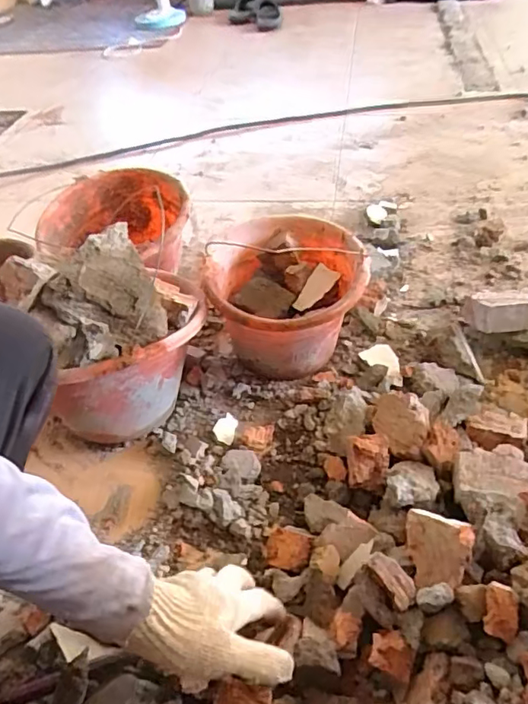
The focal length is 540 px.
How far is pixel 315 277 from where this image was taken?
826 millimetres

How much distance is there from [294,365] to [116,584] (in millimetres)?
441

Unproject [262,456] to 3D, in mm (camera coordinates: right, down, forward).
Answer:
(-2, 137, 708)

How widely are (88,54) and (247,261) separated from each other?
2.06 m

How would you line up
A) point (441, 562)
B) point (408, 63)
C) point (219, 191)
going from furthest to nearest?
point (408, 63), point (219, 191), point (441, 562)

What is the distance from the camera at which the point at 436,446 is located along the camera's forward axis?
0.63m

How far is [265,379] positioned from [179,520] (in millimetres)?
254

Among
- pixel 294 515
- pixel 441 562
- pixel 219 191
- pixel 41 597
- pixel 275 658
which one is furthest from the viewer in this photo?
pixel 219 191

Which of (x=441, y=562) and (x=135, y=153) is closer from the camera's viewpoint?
(x=441, y=562)

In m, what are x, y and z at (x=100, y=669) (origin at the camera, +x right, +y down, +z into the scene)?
(-0.149, 0.289, 0.493)

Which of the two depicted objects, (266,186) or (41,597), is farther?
(266,186)

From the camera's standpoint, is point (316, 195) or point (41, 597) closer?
point (41, 597)

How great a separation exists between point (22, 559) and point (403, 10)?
8.227ft

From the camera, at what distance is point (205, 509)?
2.076ft

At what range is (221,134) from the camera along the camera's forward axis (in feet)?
4.75

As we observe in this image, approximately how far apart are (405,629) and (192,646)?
0.631 ft

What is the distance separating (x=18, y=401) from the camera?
425 millimetres

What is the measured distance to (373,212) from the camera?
3.633 ft

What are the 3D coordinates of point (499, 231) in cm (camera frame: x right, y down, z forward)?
(44.3, -22.7, 101.9)

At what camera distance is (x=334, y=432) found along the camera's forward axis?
69.3 cm

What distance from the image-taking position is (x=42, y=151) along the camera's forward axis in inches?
63.62

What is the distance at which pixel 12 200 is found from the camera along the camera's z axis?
53.54 inches

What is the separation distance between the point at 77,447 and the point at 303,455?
0.31m
